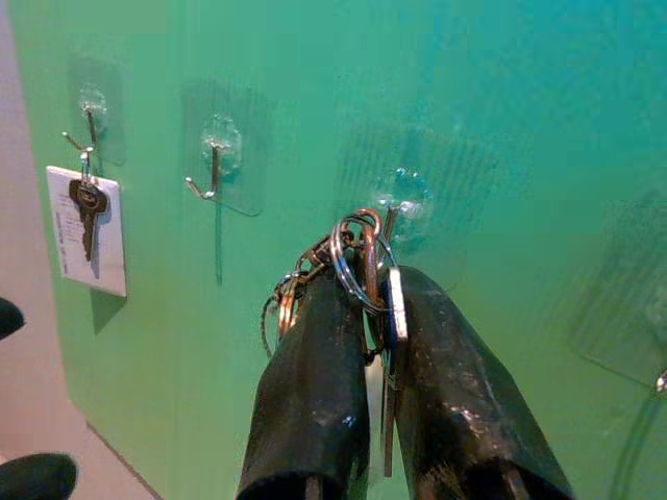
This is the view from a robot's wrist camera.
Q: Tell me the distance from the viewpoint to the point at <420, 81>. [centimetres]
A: Approximately 12.9 cm.
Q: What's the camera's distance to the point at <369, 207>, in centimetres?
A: Estimated at 15.0 cm.
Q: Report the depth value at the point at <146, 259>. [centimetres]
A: I'd estimate 24.1 cm.
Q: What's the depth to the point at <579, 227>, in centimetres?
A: About 11.4 cm from the camera.
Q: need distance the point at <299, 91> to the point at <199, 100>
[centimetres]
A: I'd say 5.5 cm.
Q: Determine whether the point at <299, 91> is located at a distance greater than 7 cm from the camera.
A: Yes
